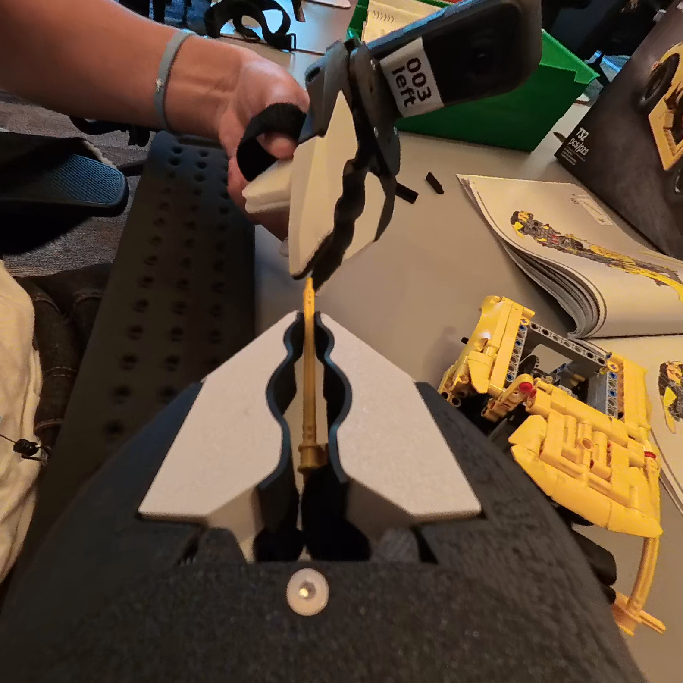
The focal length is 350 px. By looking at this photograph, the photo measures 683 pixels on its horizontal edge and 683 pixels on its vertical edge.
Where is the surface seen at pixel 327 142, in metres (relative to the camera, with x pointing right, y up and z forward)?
(-0.008, 0.092, 0.164)

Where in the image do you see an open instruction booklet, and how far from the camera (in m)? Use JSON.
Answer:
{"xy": [616, 270], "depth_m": 0.343}

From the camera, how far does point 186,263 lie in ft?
0.81

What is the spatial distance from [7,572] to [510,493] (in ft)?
0.81

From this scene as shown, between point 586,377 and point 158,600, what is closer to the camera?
point 158,600

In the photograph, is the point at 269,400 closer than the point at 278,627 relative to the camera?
No

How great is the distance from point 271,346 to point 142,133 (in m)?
1.11

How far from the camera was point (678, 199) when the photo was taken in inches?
17.30

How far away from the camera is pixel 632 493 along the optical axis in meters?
0.17

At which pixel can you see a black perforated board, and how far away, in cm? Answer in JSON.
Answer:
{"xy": [177, 296], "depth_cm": 22.5}

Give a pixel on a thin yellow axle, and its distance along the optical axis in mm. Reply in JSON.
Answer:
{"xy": [308, 377], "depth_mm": 129}

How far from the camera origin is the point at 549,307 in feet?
1.14

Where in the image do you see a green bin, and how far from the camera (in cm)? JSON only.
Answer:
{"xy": [527, 117], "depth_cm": 50.9}

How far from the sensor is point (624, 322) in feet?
1.02

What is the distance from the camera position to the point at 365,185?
200 mm

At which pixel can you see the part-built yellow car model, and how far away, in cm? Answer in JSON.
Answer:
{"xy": [571, 444], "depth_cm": 17.6}

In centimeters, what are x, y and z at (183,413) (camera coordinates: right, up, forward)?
(-3.9, -1.8, 8.2)

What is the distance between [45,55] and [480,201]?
425mm

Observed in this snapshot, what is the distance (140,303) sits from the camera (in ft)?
0.71

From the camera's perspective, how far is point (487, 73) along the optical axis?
201 mm

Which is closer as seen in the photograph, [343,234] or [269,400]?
[269,400]

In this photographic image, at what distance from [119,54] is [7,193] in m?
0.16
